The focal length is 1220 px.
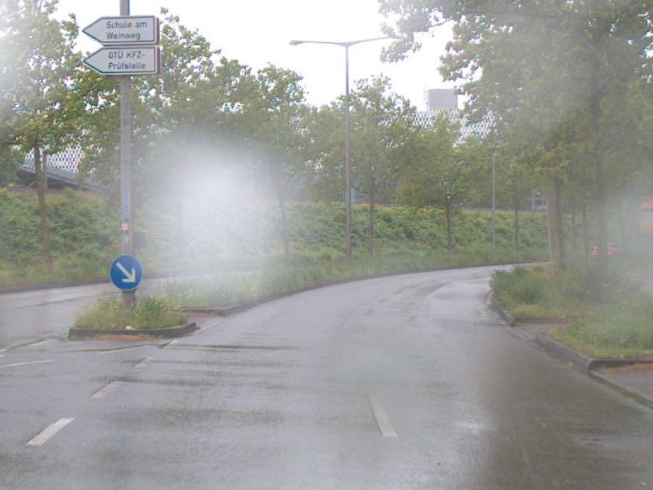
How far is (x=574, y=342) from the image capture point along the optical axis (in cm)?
1837

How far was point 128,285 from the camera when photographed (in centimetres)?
2076

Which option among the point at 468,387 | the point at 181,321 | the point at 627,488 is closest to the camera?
the point at 627,488

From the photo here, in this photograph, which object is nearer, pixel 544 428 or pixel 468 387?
pixel 544 428

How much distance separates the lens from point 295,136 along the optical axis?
241 feet

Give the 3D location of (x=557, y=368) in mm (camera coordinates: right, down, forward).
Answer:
(3038, 1553, 16433)

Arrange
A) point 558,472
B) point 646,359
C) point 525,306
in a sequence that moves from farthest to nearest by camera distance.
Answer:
point 525,306 > point 646,359 > point 558,472

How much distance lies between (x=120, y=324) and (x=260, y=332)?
245cm

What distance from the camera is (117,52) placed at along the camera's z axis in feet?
68.0

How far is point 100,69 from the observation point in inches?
817

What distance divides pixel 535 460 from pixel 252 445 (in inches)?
81.6

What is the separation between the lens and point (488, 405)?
1179 centimetres

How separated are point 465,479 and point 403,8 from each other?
20619 mm

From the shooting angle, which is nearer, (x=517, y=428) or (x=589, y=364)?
(x=517, y=428)

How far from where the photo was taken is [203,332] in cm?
2061

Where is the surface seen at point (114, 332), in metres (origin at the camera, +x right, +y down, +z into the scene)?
(-3.45, 1.36, 19.71)

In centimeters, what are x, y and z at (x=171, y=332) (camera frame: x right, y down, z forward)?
(-257, 138, 2017)

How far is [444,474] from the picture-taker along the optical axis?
8283mm

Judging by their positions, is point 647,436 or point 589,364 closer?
point 647,436

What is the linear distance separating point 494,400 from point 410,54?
1686 cm

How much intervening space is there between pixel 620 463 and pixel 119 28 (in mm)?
14037

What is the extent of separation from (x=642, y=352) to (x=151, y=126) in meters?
46.0

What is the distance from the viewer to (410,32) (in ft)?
88.4
